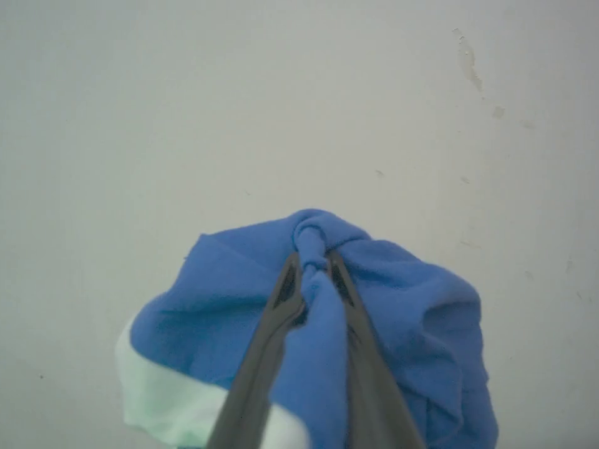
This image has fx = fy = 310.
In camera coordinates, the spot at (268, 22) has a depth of 38.5 centimeters.
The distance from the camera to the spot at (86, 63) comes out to 40.8 centimeters.
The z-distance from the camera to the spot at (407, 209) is 40.4 centimeters.
